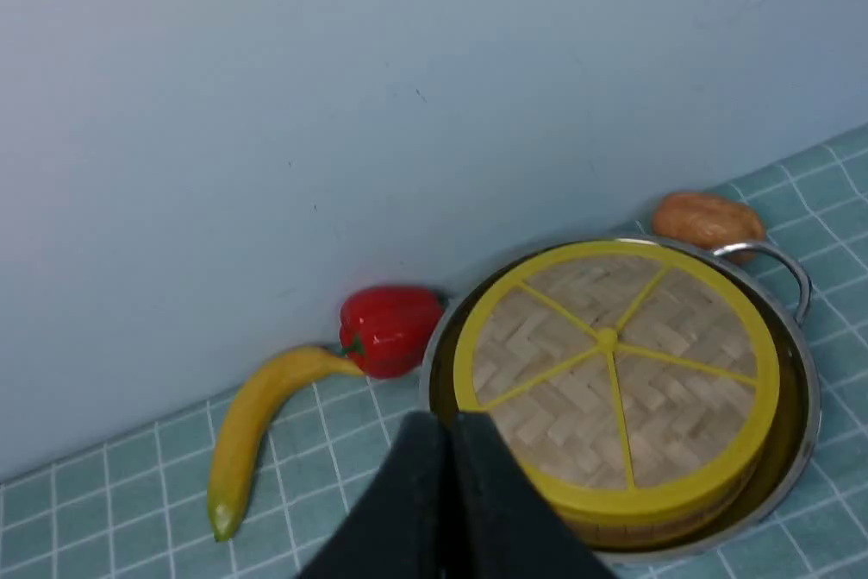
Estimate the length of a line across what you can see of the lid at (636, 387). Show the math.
Physical size ≈ 21.6 cm
Endpoints: (518, 265), (729, 483)
Size in the image = √((729 − 518)² + (483 − 265)²) = 303 px
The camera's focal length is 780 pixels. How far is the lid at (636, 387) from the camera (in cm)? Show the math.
Depth = focal length × physical size ÷ size in the image = 780 × 21.6 ÷ 303 = 55.6 cm
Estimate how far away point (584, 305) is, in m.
0.56
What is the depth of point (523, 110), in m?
0.57
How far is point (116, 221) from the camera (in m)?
0.50
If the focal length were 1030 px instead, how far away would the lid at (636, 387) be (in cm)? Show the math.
Depth = focal length × physical size ÷ size in the image = 1030 × 21.6 ÷ 303 = 73.4 cm
